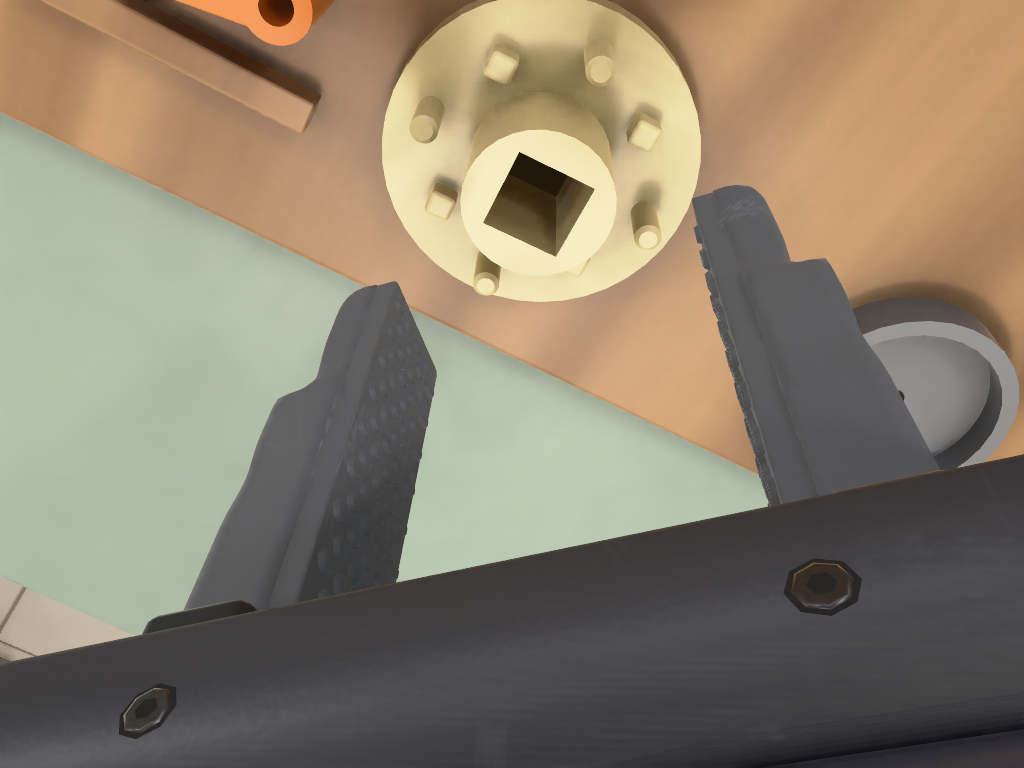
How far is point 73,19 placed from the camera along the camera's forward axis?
0.665ft

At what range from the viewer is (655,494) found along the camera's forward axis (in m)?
0.285

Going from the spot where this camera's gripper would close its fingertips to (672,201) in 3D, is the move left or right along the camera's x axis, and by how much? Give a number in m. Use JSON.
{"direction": "right", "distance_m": 0.030}

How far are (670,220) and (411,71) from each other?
6.8cm

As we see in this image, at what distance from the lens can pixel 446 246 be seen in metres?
0.221

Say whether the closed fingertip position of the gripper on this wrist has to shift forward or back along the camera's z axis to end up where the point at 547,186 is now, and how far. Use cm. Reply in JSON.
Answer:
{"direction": "forward", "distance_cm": 6.5}

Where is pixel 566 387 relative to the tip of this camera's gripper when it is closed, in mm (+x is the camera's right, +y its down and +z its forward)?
(8, 17, 109)

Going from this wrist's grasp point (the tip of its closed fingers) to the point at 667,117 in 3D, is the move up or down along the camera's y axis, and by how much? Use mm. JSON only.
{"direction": "up", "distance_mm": 43}

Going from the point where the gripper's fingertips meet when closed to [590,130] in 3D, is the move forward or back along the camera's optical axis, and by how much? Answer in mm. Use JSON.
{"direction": "forward", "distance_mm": 36}

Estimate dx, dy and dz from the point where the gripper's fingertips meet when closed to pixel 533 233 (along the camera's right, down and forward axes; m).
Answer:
(-0.003, -0.017, 0.044)

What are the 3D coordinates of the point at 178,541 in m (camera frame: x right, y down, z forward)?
(-0.111, 0.052, 0.306)

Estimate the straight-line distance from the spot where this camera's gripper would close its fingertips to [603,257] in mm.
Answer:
69

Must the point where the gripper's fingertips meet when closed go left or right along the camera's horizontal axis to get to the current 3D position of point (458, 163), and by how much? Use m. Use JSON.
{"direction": "left", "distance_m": 0.020}

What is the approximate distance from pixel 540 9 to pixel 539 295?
6.7 cm

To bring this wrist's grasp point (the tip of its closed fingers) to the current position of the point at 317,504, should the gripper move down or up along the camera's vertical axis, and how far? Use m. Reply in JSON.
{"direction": "down", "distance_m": 0.030}

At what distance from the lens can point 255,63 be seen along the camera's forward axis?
204 mm

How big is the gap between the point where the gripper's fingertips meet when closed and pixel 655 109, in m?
0.068

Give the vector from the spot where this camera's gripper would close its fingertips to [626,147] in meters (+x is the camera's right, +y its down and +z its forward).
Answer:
(0.018, -0.037, 0.051)

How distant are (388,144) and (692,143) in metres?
0.068

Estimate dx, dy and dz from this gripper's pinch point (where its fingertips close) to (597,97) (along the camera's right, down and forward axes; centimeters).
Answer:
(1.1, -4.6, 4.5)
